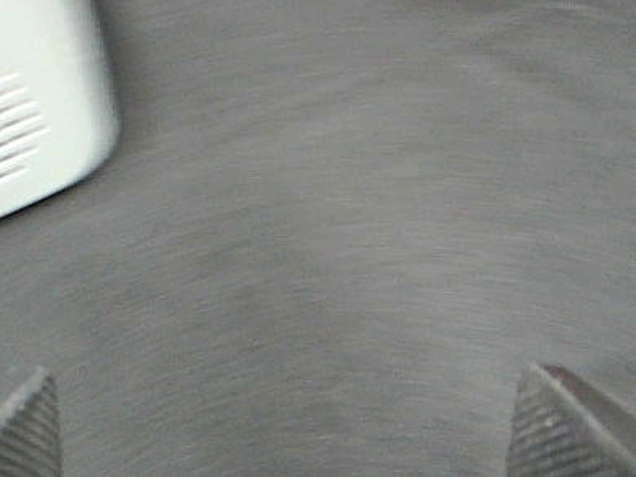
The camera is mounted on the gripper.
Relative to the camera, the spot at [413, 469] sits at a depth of 13.8 in.
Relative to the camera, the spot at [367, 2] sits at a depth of 20.4 in.
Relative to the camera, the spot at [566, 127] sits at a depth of 17.7 in.
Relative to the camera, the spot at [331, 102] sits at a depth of 18.6 in.
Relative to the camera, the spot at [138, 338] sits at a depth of 15.5 in.
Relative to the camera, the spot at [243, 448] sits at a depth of 14.1 in.
